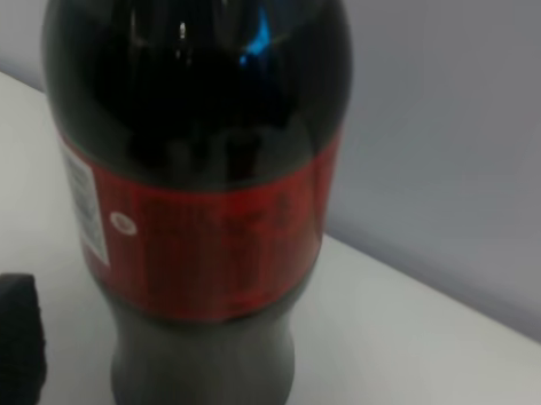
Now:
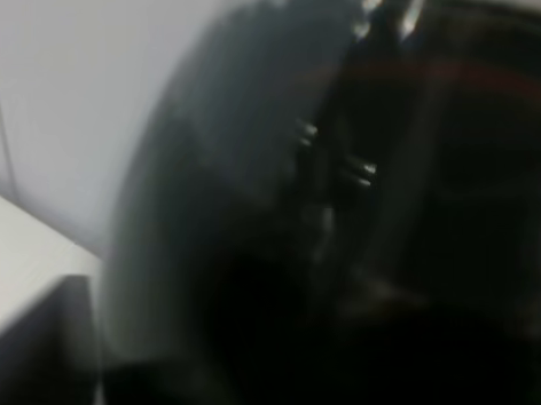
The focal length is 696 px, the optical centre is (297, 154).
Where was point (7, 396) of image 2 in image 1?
on the gripper
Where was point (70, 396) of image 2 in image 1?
on the gripper
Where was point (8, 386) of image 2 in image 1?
on the gripper
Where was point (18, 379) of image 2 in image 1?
on the gripper
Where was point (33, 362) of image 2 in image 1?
on the gripper
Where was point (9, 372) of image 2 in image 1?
on the gripper
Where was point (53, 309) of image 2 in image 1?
on the gripper
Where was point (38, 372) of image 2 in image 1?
on the gripper
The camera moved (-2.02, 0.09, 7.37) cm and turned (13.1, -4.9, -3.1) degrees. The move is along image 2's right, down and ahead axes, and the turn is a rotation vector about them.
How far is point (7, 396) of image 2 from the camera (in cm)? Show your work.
Same point in image 1: it moves with the camera, so can't triangulate
Depth ~ 8.3 cm
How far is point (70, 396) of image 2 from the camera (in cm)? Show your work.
Same point in image 1: it moves with the camera, so can't triangulate
Depth ~ 10.4 cm
